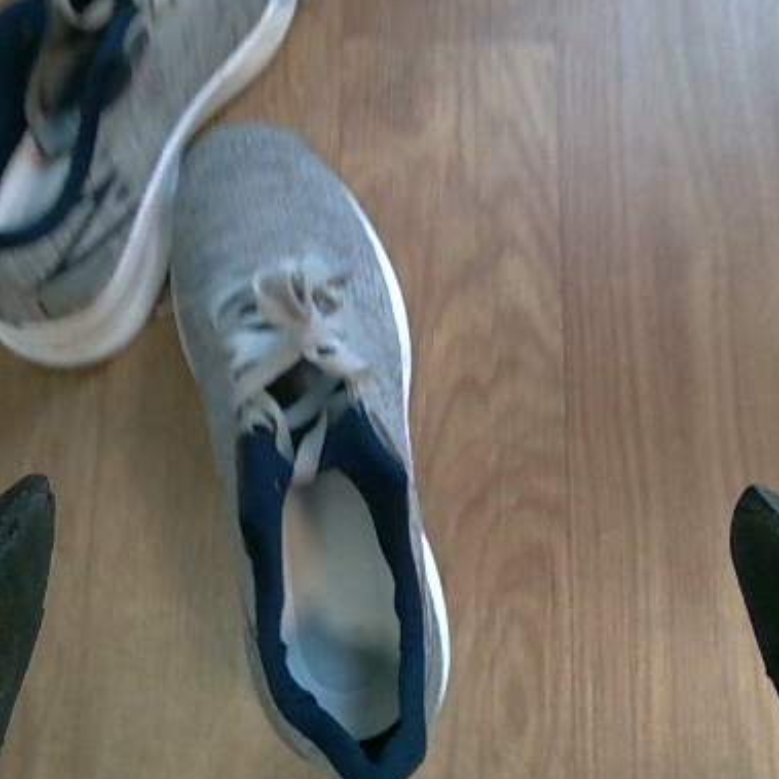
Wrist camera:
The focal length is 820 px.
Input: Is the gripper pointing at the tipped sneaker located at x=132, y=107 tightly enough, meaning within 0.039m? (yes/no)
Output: no
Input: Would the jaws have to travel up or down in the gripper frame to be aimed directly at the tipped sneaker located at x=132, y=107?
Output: down
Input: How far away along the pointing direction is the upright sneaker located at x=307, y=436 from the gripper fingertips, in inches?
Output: 5.5in
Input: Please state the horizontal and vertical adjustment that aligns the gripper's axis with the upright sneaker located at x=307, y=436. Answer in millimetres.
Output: 15mm left; 98mm down
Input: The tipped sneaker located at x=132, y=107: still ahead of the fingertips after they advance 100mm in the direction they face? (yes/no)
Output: yes
